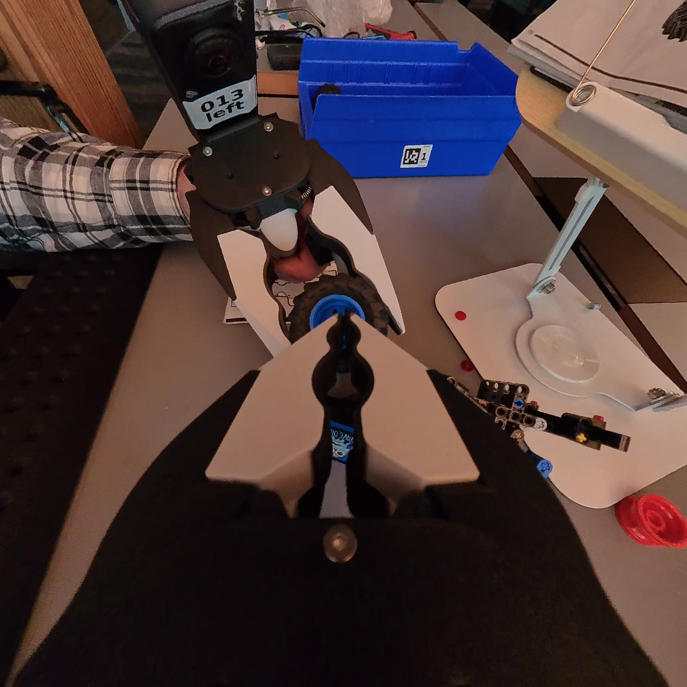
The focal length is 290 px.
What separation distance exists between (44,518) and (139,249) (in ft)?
0.812

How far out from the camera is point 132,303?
277mm

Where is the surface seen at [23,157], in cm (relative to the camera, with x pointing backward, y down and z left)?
(-25.2, -16.3, 28.0)

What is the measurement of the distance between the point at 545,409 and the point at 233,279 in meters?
0.268

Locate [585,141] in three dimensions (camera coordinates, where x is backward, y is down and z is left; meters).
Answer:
(-0.170, -0.119, -0.143)

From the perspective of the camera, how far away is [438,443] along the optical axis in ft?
0.234

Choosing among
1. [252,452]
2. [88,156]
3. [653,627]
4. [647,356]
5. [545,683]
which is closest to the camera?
[545,683]

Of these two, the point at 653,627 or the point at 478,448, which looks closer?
the point at 478,448

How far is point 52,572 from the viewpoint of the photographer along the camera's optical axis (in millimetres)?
178

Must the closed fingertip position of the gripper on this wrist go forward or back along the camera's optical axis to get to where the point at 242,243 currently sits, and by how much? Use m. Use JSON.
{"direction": "forward", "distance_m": 0.019}

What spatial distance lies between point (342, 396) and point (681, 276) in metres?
0.464

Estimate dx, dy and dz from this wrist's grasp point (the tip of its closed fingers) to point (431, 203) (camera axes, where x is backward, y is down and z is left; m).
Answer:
(-0.252, -0.182, -0.123)

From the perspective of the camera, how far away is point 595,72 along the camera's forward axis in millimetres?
165

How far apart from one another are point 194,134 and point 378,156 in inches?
11.65

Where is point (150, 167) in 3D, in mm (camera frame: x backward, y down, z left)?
(-249, -152, 166)

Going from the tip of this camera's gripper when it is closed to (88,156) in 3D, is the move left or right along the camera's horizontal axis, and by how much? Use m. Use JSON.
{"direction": "left", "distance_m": 0.228}

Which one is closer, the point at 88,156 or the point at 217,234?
the point at 217,234

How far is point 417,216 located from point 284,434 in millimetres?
385

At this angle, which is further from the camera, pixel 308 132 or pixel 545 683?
pixel 308 132

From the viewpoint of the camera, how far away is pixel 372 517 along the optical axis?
0.665 ft

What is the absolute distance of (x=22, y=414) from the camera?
0.206m

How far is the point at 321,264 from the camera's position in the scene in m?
0.213

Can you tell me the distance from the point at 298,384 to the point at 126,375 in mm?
234

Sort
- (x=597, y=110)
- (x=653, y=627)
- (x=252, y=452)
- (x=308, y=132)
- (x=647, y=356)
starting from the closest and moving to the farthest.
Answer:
(x=252, y=452)
(x=597, y=110)
(x=653, y=627)
(x=647, y=356)
(x=308, y=132)

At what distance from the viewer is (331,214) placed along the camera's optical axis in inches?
7.04

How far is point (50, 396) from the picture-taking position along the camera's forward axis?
0.704 ft

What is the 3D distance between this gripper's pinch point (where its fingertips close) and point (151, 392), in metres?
0.192
